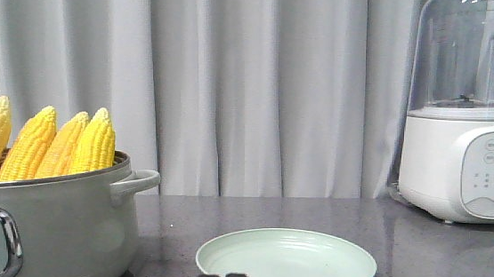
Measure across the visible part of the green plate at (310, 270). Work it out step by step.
True size: about 18.5 cm
Edges: (197, 263), (374, 275)
Size in pixels = sqrt((374 - 197)^2 + (275 - 263)^2) = 177 px
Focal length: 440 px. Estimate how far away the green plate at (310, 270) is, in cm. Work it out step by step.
Depth = focal length * true size / size in pixels = 440 * 18.5 / 177 = 46.0 cm
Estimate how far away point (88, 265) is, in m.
0.410
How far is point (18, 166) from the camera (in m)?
0.503
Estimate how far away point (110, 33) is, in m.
0.830
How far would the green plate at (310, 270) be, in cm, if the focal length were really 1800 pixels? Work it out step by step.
Depth = focal length * true size / size in pixels = 1800 * 18.5 / 177 = 188.1 cm
